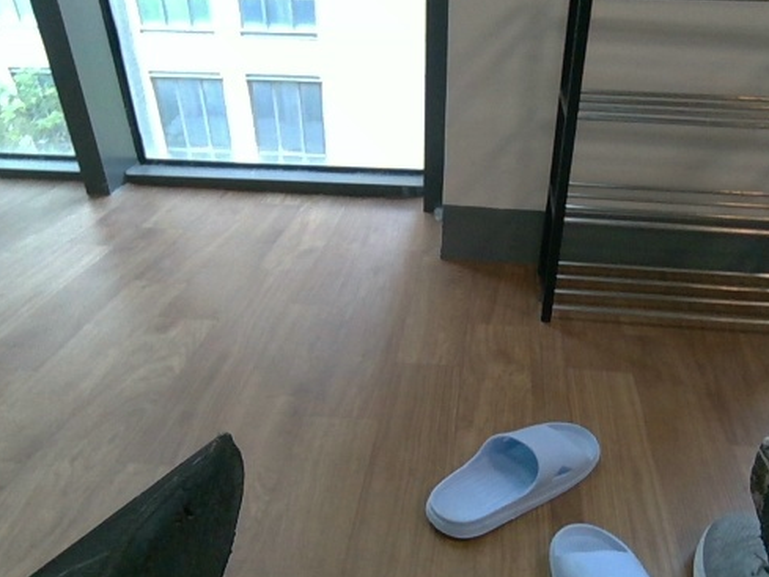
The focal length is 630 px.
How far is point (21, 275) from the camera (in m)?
1.231
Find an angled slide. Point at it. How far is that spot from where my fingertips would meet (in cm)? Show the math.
Where the fingertips would meet: at (489, 457), depth ≈ 10.2 cm
Angled slide: at (521, 469), depth ≈ 73.9 cm
Forward = object depth - fingertip depth = 73.9 - 10.2 = 63.7 cm
Right of the fingertips ≈ 9.3 cm
Down from the fingertips ≈ 14.9 cm
Distance = √(forward² + right² + down²) = √(63.7² + 9.3² + 14.9²) = 66.1 cm
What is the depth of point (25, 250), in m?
1.328
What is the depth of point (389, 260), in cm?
128.0
